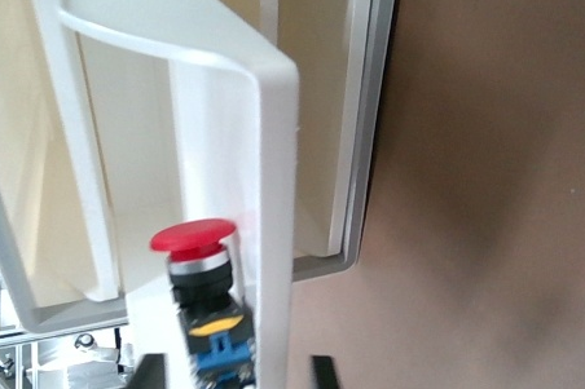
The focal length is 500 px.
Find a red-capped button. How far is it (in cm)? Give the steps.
Location: (192, 239)
Opposite edges: (152, 248), (232, 233)
Size in the image = sqrt((232 - 152)**2 + (248 - 233)**2) = 81 px
Actual size ~ 3.5 cm
Distance from the camera = focal length * actual size / size in the image = 500 * 3.5 / 81 = 21.6 cm
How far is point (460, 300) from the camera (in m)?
0.321
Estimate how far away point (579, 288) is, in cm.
23.1
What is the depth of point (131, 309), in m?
0.403
